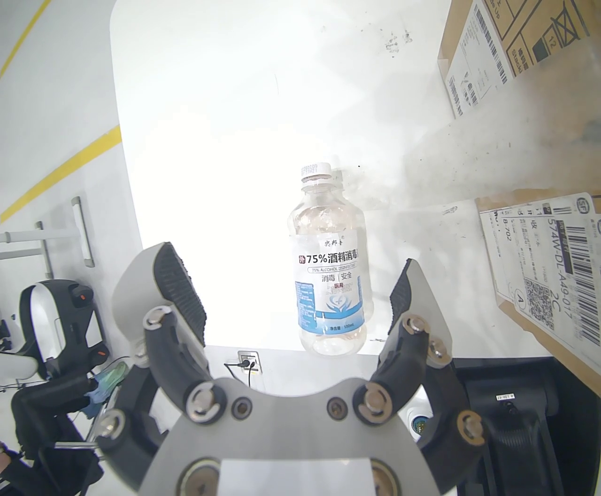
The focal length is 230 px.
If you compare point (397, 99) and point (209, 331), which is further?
point (209, 331)

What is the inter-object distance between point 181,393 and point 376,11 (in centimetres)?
32.4

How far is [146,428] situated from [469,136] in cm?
27.9

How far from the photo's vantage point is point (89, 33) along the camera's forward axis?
116.9 cm

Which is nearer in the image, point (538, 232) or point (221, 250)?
point (538, 232)

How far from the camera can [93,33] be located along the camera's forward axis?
3.794 ft

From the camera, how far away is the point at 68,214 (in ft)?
4.743

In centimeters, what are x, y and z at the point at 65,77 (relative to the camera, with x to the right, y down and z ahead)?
(-148.7, -112.8, 129.4)

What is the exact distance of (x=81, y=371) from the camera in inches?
51.14

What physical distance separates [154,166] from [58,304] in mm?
1450

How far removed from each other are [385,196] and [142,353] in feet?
0.738

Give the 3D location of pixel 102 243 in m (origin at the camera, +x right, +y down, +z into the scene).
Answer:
(-1.191, -0.044, 1.350)

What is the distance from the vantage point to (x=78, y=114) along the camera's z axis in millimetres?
1285

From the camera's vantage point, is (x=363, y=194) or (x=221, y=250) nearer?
(x=363, y=194)

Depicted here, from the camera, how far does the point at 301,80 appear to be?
0.772 feet

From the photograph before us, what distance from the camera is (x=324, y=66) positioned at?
0.737ft

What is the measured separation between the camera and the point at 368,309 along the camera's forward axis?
245mm

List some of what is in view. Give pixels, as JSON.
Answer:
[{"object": "clear disinfectant bottle", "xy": [328, 282]}]
